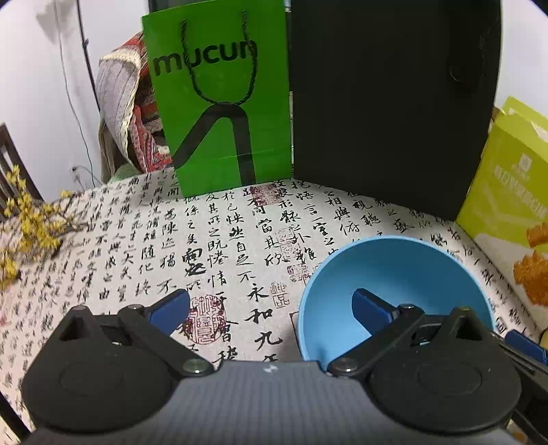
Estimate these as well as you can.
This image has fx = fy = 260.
the spot at pixel (79, 188) vs the spot at pixel (170, 230) nearer: spot at pixel (170, 230)
farther one between the spot at pixel (355, 157) and the spot at pixel (351, 70): spot at pixel (355, 157)
the spot at pixel (340, 131) depth from viewpoint (metres): 0.31
measured depth of the spot at pixel (265, 134) (metres): 0.34
the spot at pixel (336, 200) to the spot at pixel (265, 134) dist (metres): 0.14
measured depth of the spot at pixel (336, 200) (metres): 0.35
